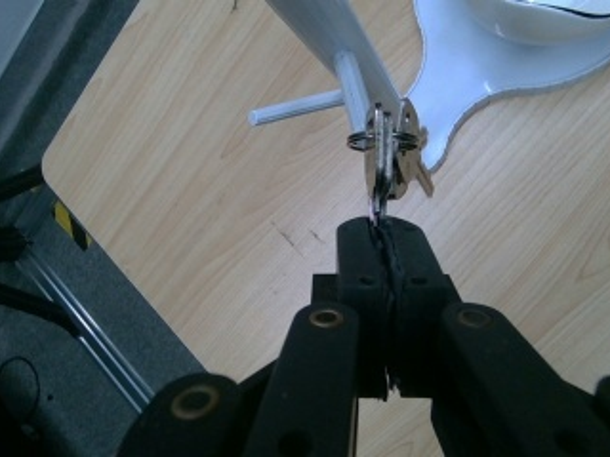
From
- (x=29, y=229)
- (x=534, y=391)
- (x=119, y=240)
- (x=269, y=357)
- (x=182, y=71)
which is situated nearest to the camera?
(x=534, y=391)

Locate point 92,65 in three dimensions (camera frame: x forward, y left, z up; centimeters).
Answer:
(128.7, 63.7, 49.1)

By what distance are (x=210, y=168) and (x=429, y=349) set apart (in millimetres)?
343

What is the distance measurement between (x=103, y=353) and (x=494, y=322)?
4.538ft

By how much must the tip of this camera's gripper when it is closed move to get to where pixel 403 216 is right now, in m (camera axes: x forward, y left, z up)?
(0.214, -0.061, 0.017)

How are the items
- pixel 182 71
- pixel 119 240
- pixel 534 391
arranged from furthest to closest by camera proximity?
1. pixel 119 240
2. pixel 182 71
3. pixel 534 391

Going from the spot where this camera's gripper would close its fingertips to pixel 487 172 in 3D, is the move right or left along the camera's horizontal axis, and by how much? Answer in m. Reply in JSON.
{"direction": "right", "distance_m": 0.120}

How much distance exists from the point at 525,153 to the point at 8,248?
148.3 centimetres

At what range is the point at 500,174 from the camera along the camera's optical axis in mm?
299

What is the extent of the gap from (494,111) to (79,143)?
1.351 ft

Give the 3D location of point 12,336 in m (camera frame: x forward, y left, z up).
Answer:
(1.405, 0.947, -0.350)

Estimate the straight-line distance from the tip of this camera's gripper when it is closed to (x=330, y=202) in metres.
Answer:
0.238

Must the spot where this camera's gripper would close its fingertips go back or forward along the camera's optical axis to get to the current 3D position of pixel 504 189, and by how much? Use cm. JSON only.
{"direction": "forward", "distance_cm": 18.5}

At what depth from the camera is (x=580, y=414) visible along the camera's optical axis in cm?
4.8

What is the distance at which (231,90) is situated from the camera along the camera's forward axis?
15.17 inches

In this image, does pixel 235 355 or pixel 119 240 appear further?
pixel 119 240

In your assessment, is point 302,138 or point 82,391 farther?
point 82,391

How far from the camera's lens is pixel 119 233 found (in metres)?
0.434

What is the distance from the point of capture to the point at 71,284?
4.279ft

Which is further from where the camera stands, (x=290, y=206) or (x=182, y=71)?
(x=182, y=71)

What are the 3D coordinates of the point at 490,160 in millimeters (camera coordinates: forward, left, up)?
(301, -140, 51)

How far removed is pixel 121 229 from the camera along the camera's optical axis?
43.3cm

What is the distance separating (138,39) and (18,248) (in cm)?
120.7

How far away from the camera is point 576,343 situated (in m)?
0.278

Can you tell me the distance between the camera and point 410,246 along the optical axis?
0.304 ft

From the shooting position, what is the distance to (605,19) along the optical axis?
0.707 ft

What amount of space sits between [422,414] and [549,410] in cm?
30.3
